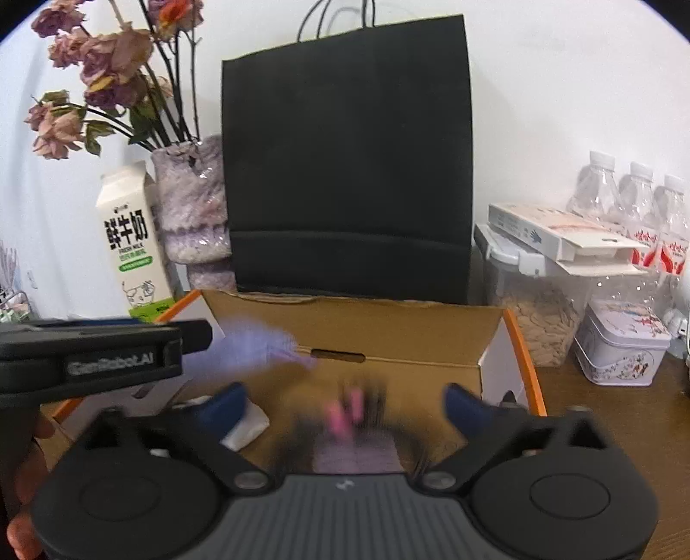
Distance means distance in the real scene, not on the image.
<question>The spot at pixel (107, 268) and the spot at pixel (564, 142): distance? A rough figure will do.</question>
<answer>Best guess: 91 centimetres.</answer>
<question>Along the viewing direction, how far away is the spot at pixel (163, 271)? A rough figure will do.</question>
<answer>Looks like 36 centimetres.</answer>
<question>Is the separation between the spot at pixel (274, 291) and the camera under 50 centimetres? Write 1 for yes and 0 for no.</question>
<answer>1</answer>
